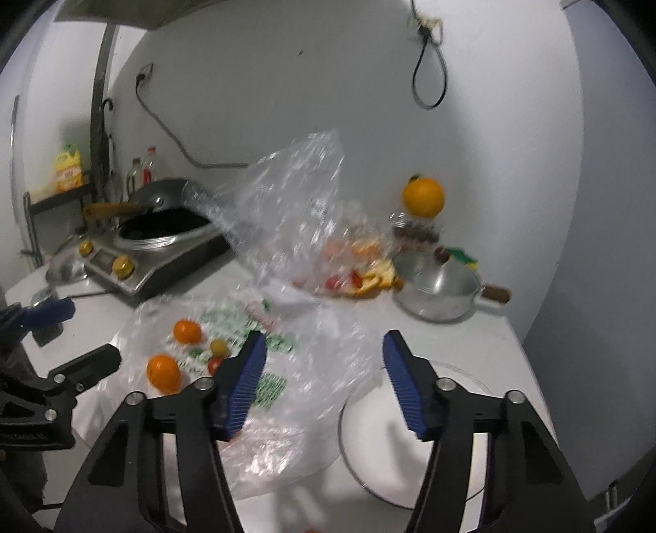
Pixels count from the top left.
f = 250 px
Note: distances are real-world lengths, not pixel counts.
Q: How far does point 283,461 sit from point 477,175?
A: 0.711 metres
Q: How far does the camera sit from point 527,174?
A: 0.494 metres
Q: How far away does point 283,461 sit from the point where this was shot?
A: 0.179 metres
Q: Find the depth of point 477,175.
A: 0.545 metres
Q: Can you tell me which is farther away, point 311,109 or point 205,399?
A: point 311,109
Q: Estimate the distance that separates point 311,109 and point 205,399.
A: 0.691 metres
Q: Can you tell how far point 435,313 is from the camera?
A: 0.373 metres
